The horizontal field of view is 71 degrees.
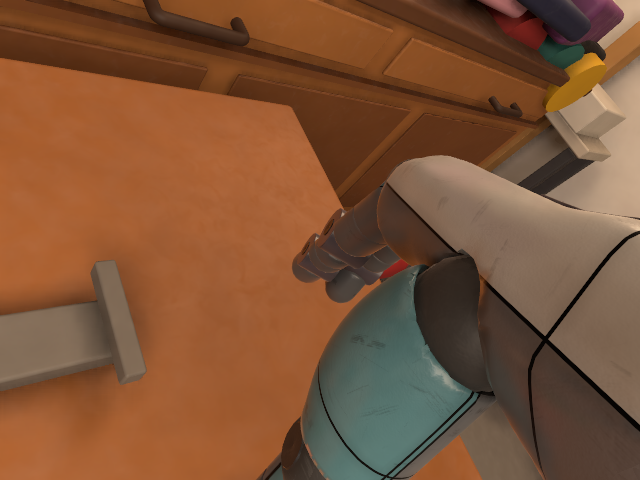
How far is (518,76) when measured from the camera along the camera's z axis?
165.4 centimetres

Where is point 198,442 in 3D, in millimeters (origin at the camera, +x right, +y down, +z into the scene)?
(-123, 205, 455)

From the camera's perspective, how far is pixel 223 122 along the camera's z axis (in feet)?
2.452

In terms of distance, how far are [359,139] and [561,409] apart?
1530 millimetres

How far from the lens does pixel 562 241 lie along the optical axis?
0.268 feet

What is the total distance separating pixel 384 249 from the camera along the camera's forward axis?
9.17 inches

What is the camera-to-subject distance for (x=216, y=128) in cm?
72.9

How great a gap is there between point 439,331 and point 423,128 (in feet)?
5.506

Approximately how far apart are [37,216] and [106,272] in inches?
4.84

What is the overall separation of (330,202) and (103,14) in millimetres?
525

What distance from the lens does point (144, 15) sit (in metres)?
0.846

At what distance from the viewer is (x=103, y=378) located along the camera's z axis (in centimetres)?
43.8

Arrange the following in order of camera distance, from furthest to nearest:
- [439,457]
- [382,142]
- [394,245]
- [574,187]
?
[574,187]
[382,142]
[439,457]
[394,245]

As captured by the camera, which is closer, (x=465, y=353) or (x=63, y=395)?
(x=465, y=353)

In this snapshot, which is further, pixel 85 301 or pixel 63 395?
pixel 85 301

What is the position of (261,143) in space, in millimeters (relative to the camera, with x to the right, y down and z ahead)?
(-101, -166, 774)

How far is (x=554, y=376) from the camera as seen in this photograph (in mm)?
70

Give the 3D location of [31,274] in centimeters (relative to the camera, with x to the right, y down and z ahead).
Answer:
(-29.0, 3.5, 45.2)

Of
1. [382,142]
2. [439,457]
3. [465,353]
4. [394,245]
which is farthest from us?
[382,142]

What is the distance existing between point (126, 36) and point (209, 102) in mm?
273

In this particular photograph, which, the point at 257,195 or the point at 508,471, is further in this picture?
the point at 508,471

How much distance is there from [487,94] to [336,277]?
5.287ft

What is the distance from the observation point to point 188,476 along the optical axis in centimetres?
43.3
